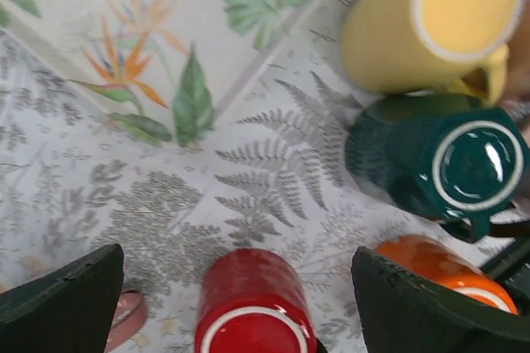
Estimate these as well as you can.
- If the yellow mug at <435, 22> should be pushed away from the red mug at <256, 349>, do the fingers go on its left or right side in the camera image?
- Left.
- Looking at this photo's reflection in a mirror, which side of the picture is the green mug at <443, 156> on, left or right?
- Left.
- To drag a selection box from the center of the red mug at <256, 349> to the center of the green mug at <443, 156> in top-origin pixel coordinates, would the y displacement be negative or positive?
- Negative.
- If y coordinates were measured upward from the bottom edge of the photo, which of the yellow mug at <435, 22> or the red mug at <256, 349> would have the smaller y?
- The red mug.
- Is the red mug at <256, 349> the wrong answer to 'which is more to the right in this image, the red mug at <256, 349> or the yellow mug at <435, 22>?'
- Yes.
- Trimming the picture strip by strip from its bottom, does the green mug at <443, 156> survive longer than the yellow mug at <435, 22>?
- No.
